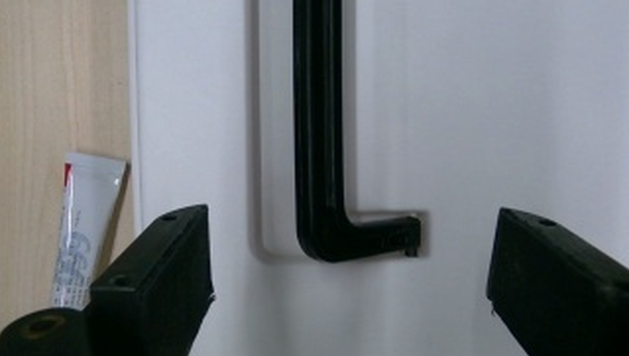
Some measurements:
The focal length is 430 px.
Looking at the handle @ (317, 113) and the lid @ (492, 136), the camera sits closer to the handle.
As far as I can tell, point (571, 65) is 5.9 inches from the camera.
Looking through the camera, point (81, 299) is about 9.6 inches away.
Relative to the camera, point (77, 40) is deeper than point (433, 174) by 4.7 inches.
Point (4, 266) lies at roughly 10.0 inches from the camera.
